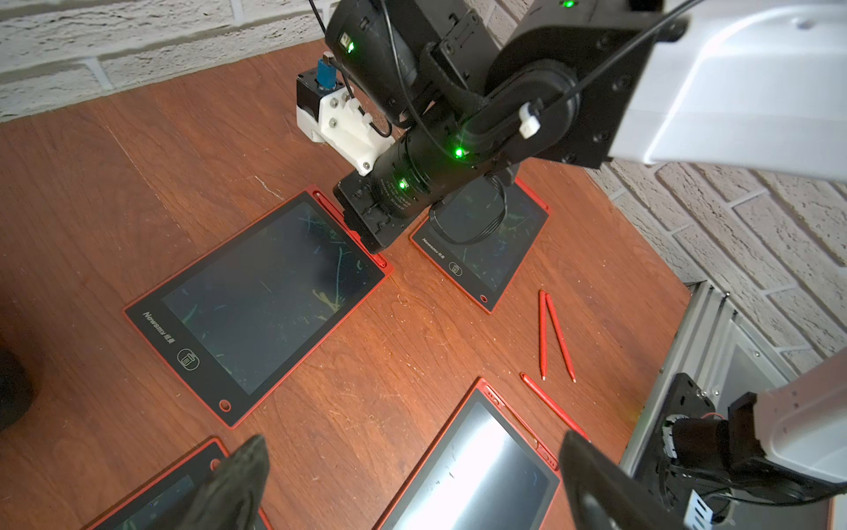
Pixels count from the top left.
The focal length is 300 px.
The side-to-side move that centers the gripper on the red stylus near (542, 295) is 17.6 centimeters to the right.
The along-axis distance from the fingertips to the red stylus near (542, 295) works out to 29.6 centimeters.
The left/right gap between the gripper fingers and the tablet near (236, 319) measures 18.0 centimeters to the left.
The along-axis distance from the fingertips to the tablet near (236, 319) works out to 18.1 centimeters.
